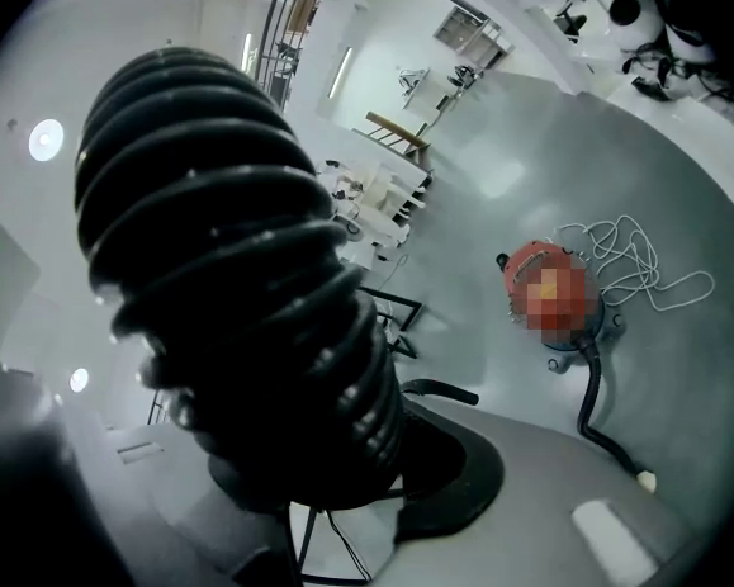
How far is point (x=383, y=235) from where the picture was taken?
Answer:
About 2.64 m
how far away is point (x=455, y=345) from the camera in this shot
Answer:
About 1.20 m
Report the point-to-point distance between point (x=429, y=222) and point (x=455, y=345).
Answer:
About 1.51 m
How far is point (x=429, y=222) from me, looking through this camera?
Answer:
About 2.15 m
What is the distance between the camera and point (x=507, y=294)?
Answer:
About 0.98 m
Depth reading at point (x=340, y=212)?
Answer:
About 2.38 m
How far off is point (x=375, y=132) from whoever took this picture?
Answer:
About 3.23 m
